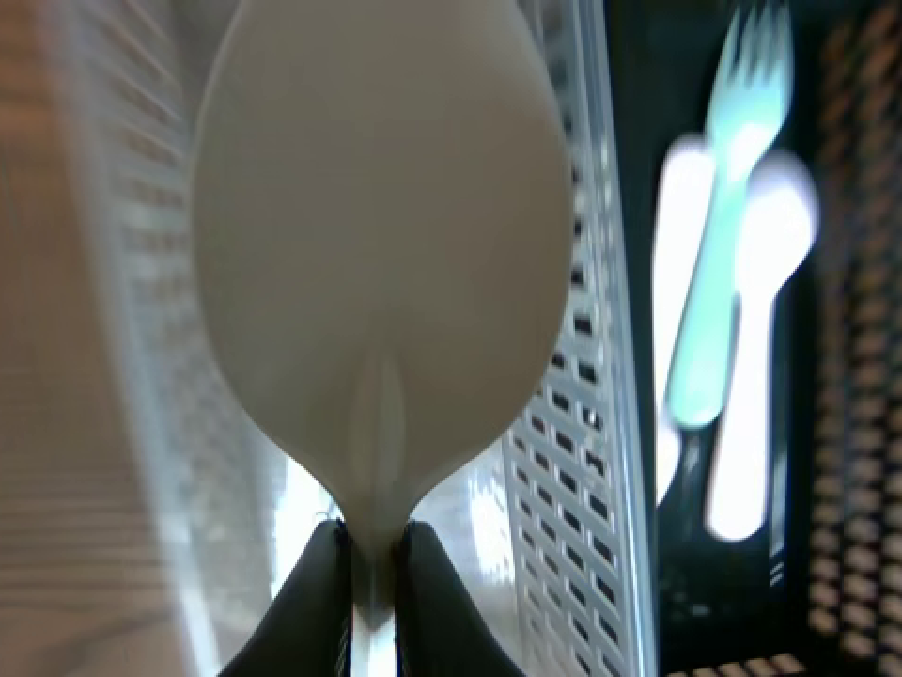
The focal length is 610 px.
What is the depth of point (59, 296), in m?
0.231
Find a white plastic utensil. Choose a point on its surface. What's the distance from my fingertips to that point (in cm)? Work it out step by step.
Where the fingertips would meet: pixel (360, 555), depth ≈ 9.5 cm
White plastic utensil: pixel (686, 177), depth ≈ 24.3 cm
Forward = object depth − fingertip depth = 24.3 − 9.5 = 14.8 cm
Right of the fingertips ≈ 12.9 cm
Down from the fingertips ≈ -9.8 cm
Straight-line distance = √(forward² + right² + down²) = √(14.8² + 12.9² + (-9.8)²) = 21.9 cm
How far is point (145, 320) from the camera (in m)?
0.236
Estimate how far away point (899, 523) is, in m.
0.233
